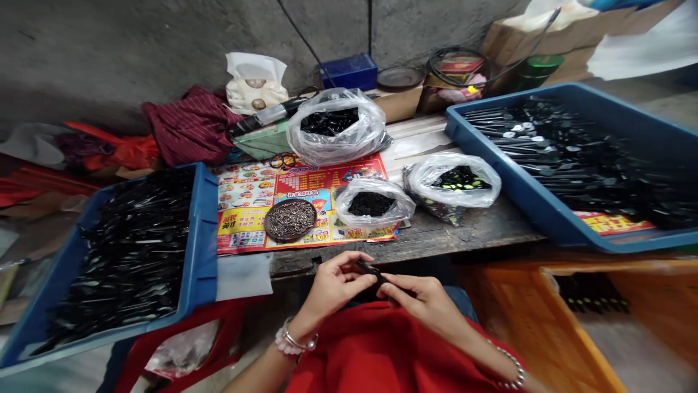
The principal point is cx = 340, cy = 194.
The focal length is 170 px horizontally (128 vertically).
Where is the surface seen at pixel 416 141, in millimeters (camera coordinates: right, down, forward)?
(204, -190, 461)

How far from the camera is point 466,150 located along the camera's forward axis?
409mm

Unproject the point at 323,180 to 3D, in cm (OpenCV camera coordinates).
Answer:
(-4.4, -4.9, 43.8)

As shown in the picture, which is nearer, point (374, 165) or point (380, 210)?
point (380, 210)

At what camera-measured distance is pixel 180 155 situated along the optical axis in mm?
441

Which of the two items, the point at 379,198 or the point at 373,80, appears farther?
the point at 373,80

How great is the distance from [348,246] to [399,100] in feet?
1.612

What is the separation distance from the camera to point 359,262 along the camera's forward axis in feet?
0.903

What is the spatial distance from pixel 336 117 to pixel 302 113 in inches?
2.96

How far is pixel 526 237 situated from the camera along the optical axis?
29.5 centimetres

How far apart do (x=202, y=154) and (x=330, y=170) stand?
32.4cm

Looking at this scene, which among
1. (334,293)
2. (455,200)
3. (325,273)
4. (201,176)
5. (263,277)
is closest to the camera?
(334,293)

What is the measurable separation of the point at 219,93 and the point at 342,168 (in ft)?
1.428

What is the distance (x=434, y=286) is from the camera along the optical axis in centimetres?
21.9

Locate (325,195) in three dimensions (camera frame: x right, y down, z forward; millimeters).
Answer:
(-35, 4, 411)

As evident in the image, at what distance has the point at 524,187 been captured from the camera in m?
0.286

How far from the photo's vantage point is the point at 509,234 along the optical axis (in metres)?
0.301

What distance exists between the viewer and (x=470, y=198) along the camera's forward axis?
301mm

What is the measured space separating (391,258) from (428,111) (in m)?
0.542

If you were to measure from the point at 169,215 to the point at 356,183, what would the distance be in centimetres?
40.5

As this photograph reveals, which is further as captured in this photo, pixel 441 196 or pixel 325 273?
pixel 441 196

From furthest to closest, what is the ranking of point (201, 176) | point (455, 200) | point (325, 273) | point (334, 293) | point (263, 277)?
point (201, 176) → point (263, 277) → point (455, 200) → point (325, 273) → point (334, 293)

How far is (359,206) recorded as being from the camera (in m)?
0.355
